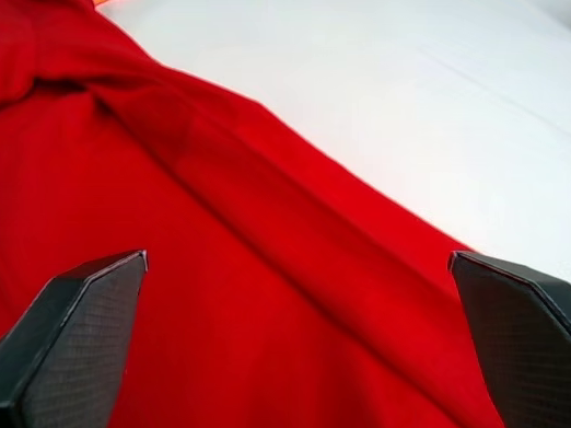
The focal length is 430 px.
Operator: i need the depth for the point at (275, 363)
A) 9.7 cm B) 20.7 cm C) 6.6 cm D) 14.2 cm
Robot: D)
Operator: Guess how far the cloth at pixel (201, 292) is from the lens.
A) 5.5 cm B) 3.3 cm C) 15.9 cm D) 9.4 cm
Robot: C)
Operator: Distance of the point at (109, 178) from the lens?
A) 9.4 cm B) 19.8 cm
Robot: B)
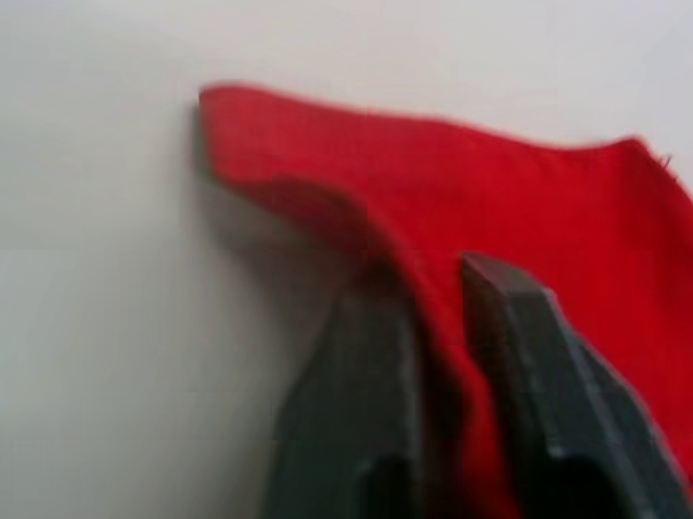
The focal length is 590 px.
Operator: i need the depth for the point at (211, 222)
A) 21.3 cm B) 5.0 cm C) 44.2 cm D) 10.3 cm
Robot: D)
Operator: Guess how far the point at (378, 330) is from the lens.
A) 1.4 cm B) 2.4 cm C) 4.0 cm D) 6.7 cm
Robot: D)
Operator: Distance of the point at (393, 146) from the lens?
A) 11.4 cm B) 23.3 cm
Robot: A)
